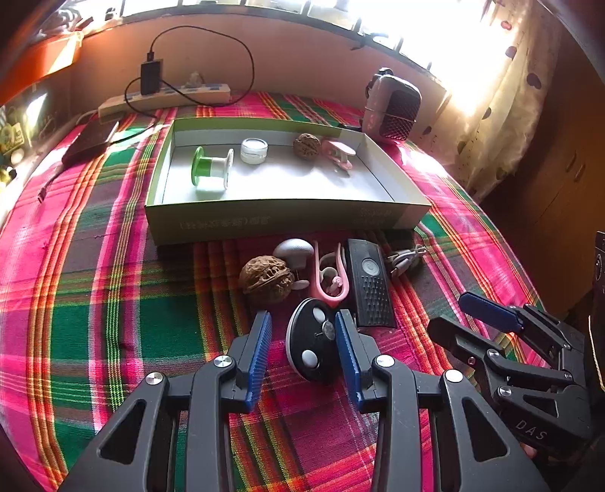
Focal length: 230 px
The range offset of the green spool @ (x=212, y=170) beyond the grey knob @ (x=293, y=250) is 27 millimetres.
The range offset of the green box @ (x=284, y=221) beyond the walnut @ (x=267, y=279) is 39 millimetres.
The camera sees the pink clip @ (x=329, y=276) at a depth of 144 millimetres.
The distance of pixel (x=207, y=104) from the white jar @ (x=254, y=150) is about 229 millimetres.
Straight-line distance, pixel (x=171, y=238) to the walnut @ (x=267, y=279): 73 millimetres.
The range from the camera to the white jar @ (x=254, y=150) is 207 millimetres.
